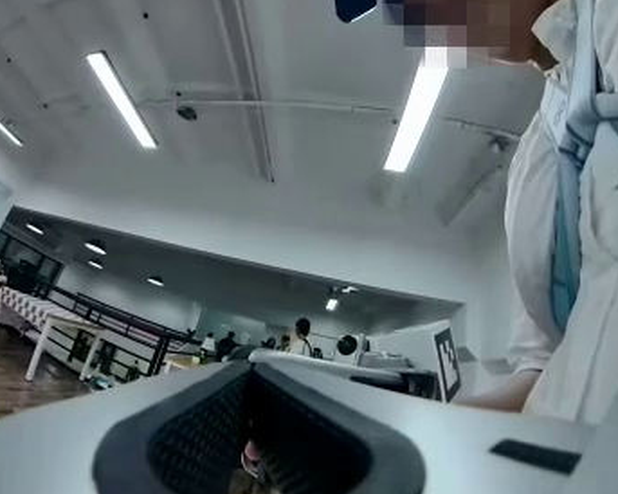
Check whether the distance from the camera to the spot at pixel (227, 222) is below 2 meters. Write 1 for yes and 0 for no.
0
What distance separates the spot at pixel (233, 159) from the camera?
3.53 meters.
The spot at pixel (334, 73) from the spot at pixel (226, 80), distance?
1.12 meters.
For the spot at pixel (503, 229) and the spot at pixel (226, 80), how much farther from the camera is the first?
0.39 meters.
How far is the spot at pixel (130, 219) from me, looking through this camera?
3.41 meters.
